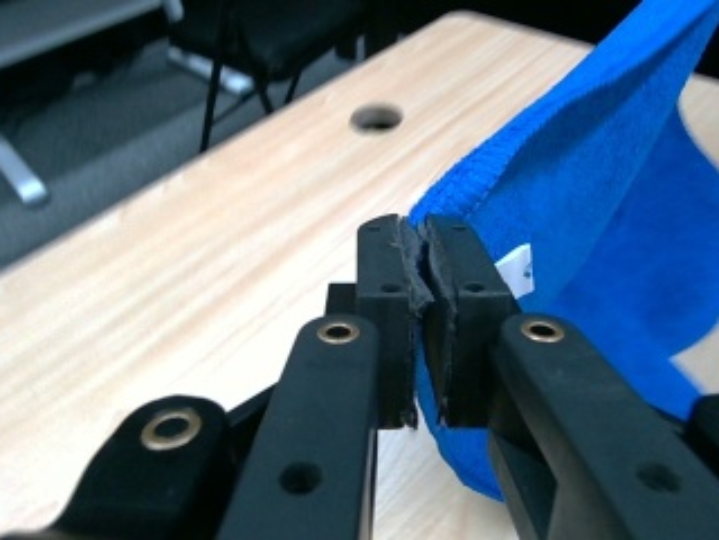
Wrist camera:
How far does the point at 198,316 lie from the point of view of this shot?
Approximately 32.5 centimeters.
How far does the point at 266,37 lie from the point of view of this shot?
Approximately 112.6 centimeters.
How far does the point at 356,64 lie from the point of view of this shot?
Approximately 179.4 centimeters.
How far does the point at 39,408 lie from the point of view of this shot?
Approximately 28.9 centimeters.
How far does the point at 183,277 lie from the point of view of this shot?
Approximately 34.8 centimeters.
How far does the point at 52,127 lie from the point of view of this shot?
Approximately 177.7 centimeters.
